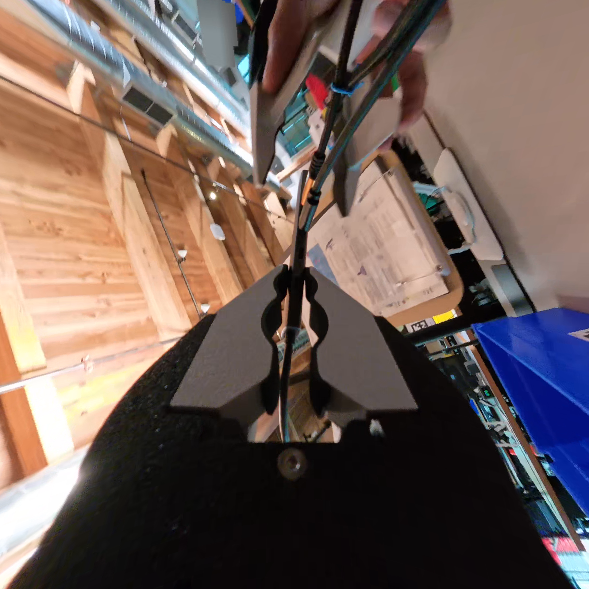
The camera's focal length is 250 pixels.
The distance between the lens and the spot at (352, 336) is 0.09 meters.
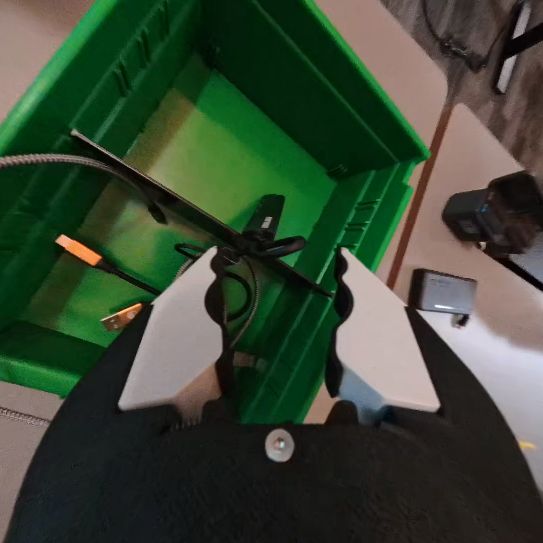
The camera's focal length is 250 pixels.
The distance between the lens and the spot at (395, 79) is 0.31 meters.
